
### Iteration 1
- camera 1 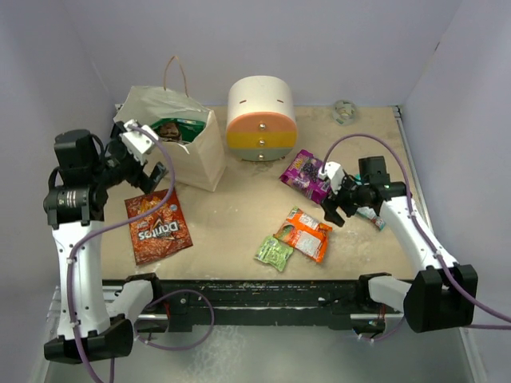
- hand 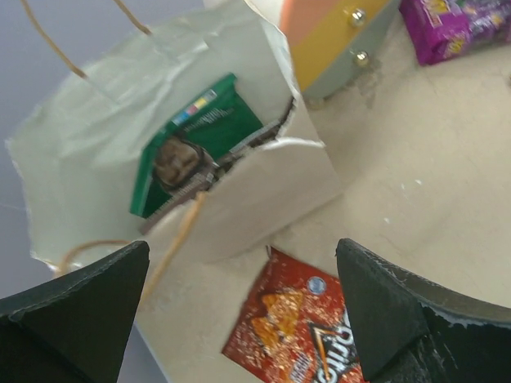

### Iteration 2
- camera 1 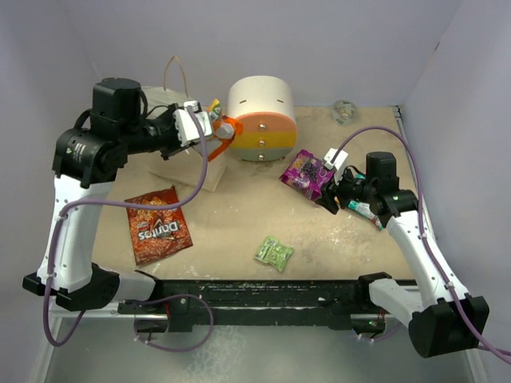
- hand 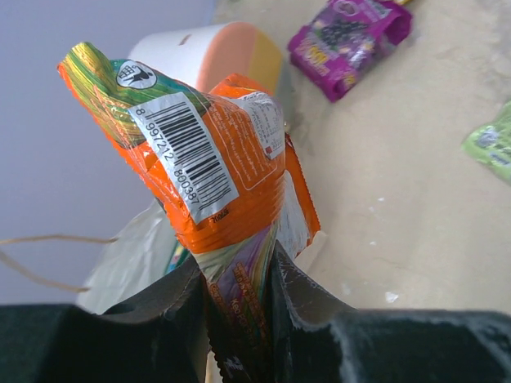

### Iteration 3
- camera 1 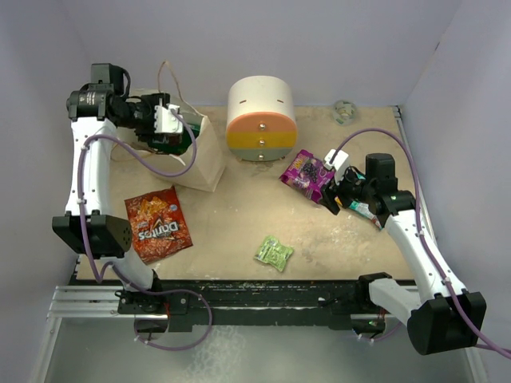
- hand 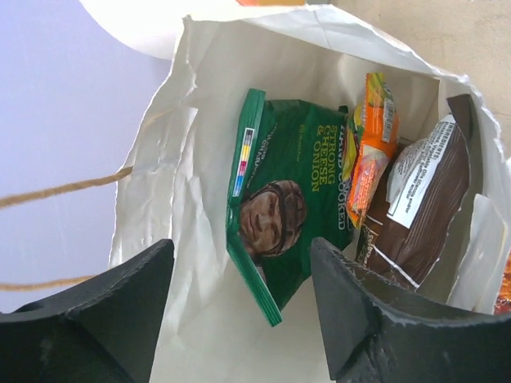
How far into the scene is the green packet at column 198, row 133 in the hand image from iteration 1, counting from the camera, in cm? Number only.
38.2

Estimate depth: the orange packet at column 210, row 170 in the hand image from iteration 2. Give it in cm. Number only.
9.4

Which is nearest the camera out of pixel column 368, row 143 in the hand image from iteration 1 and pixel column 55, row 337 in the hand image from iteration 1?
pixel column 55, row 337 in the hand image from iteration 1

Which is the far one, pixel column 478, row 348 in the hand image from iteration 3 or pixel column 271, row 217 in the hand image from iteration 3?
pixel column 271, row 217 in the hand image from iteration 3

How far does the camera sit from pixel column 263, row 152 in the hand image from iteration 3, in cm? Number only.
27.6

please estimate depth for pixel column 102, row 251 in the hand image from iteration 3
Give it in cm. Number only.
47.9

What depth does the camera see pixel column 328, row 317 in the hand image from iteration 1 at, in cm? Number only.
42.5

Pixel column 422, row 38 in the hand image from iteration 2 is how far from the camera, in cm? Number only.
50.7

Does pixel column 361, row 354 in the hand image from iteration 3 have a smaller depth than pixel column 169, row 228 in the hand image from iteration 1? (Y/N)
Y.

